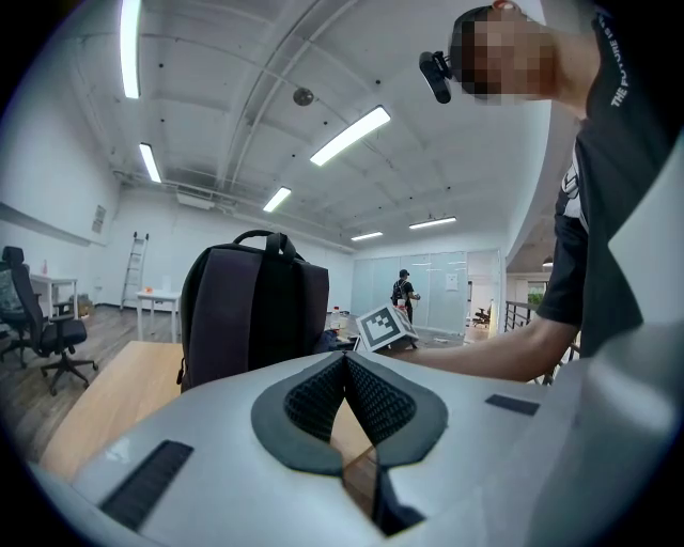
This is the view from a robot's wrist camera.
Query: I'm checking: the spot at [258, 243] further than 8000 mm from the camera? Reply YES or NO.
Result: NO.
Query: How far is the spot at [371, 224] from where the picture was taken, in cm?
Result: 579.2 cm.
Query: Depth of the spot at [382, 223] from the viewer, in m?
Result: 5.603 m.
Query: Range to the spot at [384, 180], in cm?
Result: 354.7 cm.
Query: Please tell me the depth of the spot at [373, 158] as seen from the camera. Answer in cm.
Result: 290.2 cm.
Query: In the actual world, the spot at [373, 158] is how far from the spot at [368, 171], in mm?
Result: 417 mm.
